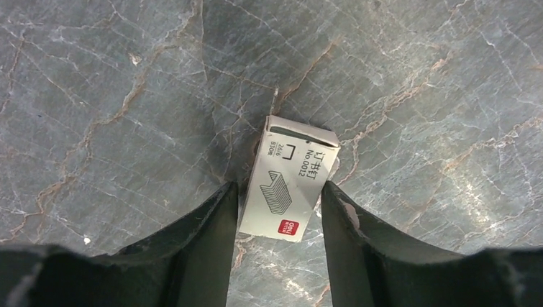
Who's farther from the camera here, the white staple box at <289, 180> or point <374, 195>?
A) the white staple box at <289, 180>
B) point <374, 195>
B
Using depth, how far is the white staple box at <289, 180> from point <77, 25>?
A) 0.099 m
B) 0.200 m
A
In this picture, how far from the camera is point <77, 25>?
A) 0.512 m
B) 0.242 m
C) 0.114 m
C
Depth of point <261, 286> from the viewer?
A) 0.068 m
B) 0.190 m
C) 0.317 m
D) 0.113 m
B
